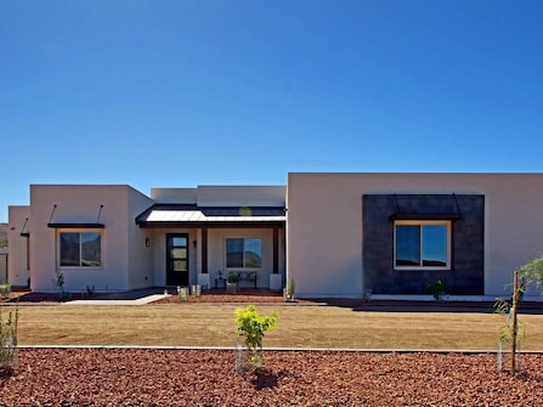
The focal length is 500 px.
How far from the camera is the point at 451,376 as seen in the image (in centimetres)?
611

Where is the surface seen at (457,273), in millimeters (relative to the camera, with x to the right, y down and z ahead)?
(6031, 2294, 16401)

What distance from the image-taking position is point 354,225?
1648 centimetres

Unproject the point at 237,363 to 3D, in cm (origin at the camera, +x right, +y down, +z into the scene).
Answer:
(-42, 199, 614)

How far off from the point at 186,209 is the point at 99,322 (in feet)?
34.8

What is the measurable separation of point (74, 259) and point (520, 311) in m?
14.6

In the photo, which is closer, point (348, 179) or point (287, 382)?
point (287, 382)

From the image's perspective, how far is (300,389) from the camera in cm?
552

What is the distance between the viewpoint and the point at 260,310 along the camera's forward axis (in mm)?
12842

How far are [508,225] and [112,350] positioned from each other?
13.8 m

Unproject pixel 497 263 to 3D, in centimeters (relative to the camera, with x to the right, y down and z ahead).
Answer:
(737, 195, 1653)

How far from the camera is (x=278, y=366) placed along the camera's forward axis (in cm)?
642

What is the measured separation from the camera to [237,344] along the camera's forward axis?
630 centimetres

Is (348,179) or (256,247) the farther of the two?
(256,247)

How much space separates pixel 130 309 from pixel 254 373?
764 cm

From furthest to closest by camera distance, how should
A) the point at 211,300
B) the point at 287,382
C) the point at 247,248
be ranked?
the point at 247,248 → the point at 211,300 → the point at 287,382

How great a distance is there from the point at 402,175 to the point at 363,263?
3172 millimetres

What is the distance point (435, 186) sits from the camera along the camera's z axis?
1667 cm

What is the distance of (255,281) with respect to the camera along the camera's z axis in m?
19.5

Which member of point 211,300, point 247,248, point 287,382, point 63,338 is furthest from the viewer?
point 247,248

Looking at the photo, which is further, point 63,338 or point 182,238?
point 182,238

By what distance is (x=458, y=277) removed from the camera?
646 inches

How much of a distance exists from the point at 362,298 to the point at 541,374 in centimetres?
981
